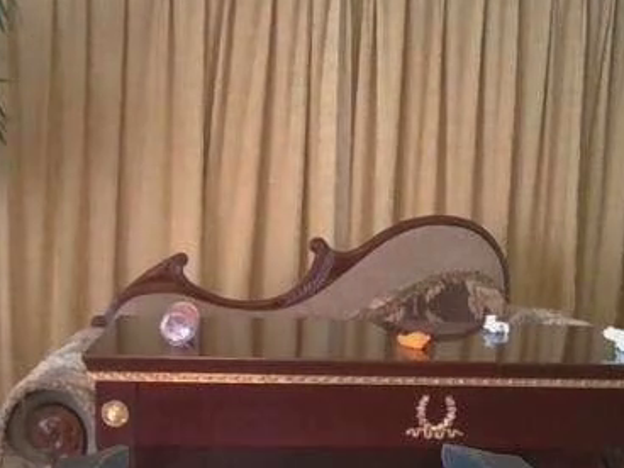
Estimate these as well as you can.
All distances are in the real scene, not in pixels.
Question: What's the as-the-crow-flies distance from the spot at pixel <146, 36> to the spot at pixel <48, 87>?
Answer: 0.51 m

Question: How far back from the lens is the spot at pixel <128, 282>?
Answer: 3.13 m

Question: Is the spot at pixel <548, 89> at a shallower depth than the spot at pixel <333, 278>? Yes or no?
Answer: no

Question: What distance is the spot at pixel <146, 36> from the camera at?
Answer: 3.13 m

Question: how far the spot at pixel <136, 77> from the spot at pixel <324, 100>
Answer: 0.88 m

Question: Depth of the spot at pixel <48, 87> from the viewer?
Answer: 3.04 m

